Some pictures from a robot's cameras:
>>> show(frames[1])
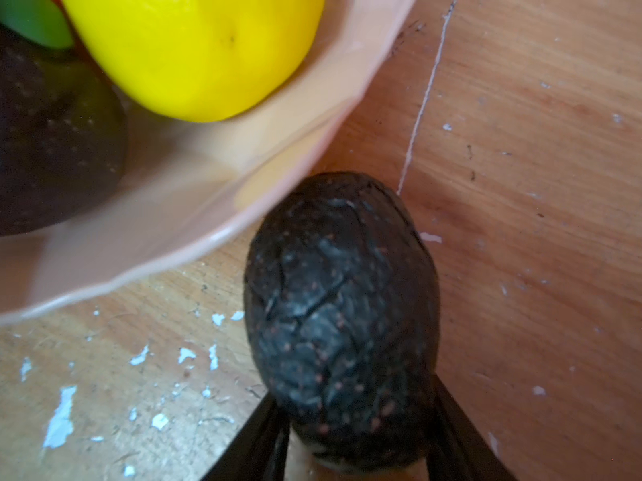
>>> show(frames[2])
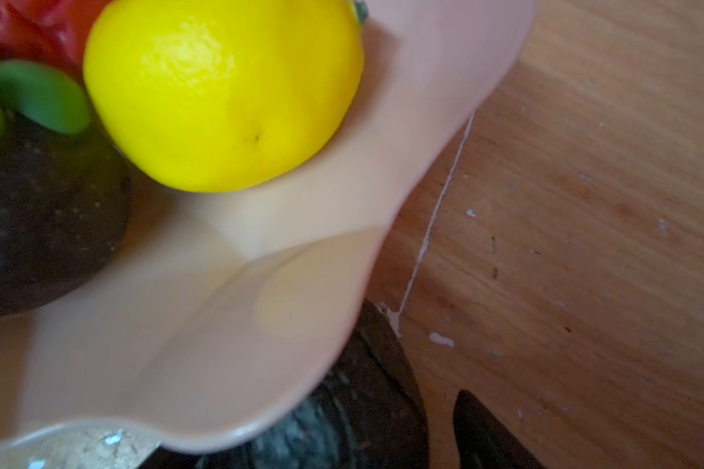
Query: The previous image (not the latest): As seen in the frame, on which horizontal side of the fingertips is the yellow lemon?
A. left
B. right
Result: A.
